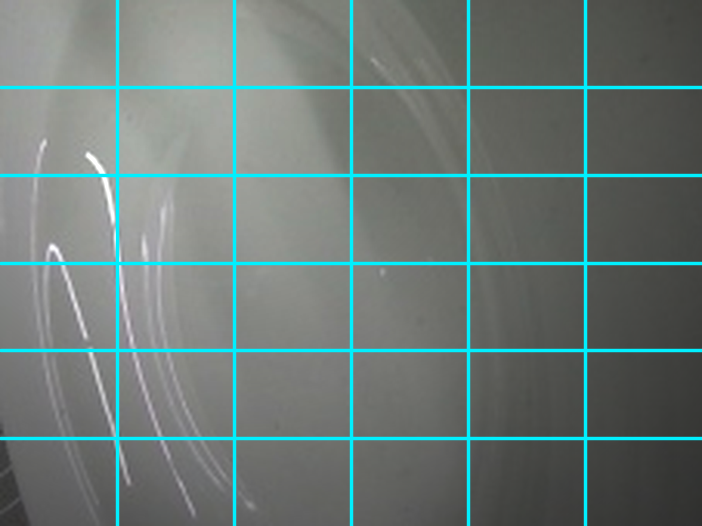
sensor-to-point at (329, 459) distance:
14.7 centimetres.
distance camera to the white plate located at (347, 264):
14.1 centimetres.
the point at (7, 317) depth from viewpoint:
17.7 centimetres.
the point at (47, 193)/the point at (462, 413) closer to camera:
The point at (462, 413).
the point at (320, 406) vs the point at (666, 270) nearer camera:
The point at (666, 270).
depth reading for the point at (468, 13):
10.4 centimetres.
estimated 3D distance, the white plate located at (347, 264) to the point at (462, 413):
3.8 centimetres.
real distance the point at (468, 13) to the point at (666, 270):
4.9 centimetres.
